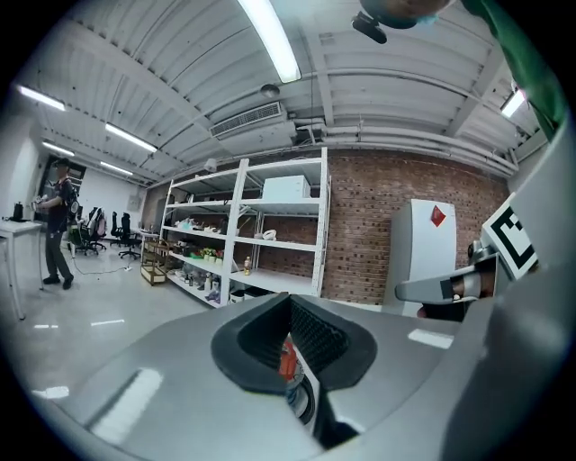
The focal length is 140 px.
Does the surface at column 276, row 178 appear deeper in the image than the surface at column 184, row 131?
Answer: No
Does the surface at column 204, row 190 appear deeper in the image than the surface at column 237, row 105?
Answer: Yes
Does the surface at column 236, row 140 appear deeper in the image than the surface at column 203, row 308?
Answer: Yes
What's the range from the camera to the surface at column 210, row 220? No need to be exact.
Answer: About 2.5 meters
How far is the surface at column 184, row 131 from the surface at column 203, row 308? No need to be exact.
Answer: About 3.2 meters
